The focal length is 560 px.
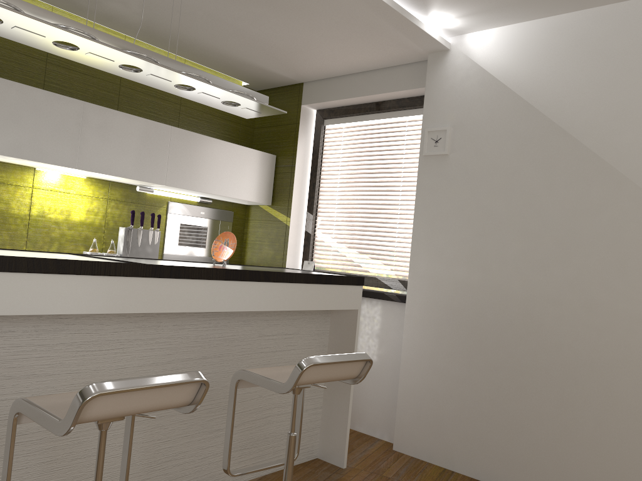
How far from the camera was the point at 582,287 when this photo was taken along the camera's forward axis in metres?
3.01

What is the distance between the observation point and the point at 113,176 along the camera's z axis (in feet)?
12.1

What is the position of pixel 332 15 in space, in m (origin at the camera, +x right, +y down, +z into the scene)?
(0.07, -1.34, 3.31)

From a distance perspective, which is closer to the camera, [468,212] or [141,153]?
[468,212]

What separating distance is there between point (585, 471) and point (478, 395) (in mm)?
674

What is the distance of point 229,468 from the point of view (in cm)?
228

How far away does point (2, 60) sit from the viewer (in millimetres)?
3426

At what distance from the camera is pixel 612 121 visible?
2.98 meters

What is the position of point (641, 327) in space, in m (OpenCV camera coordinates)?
(1.62, 0.44, 2.81)

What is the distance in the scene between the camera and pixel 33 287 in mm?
1888

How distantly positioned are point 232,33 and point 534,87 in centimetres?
196

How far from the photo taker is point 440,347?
3.52 m

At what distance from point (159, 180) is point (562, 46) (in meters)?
2.72

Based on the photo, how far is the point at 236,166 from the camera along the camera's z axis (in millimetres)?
4444

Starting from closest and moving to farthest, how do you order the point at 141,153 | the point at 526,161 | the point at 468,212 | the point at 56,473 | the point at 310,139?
the point at 56,473 → the point at 526,161 → the point at 468,212 → the point at 141,153 → the point at 310,139

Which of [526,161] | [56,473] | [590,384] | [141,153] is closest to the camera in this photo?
[56,473]

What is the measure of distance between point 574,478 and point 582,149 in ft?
5.82

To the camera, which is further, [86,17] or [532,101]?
[86,17]

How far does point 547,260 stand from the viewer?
10.3 feet

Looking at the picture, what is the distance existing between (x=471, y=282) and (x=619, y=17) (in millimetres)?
1671

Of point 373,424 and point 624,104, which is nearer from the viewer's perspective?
point 624,104

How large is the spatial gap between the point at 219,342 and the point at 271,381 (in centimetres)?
73

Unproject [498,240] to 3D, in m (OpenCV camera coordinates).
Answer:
(1.07, 0.00, 3.33)
